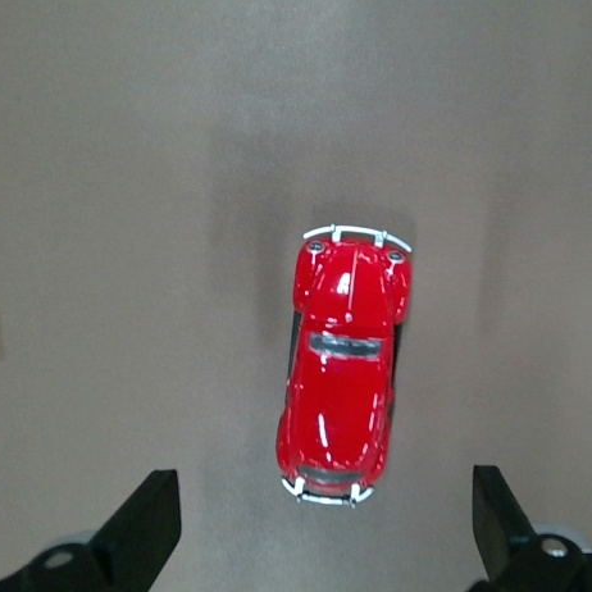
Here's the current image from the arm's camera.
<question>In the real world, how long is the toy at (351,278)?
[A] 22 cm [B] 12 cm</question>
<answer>B</answer>
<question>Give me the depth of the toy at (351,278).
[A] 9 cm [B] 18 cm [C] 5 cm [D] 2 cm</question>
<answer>B</answer>
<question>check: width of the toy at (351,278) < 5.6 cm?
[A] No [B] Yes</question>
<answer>B</answer>
